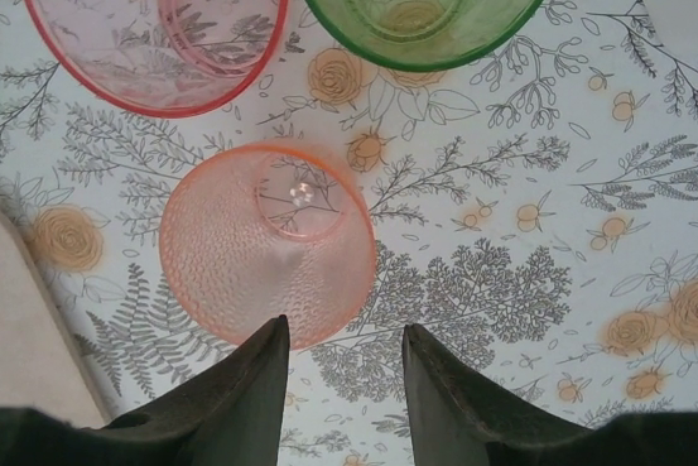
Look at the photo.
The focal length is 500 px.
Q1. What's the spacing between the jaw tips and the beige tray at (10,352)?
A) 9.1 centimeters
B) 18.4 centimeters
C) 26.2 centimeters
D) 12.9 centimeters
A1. C

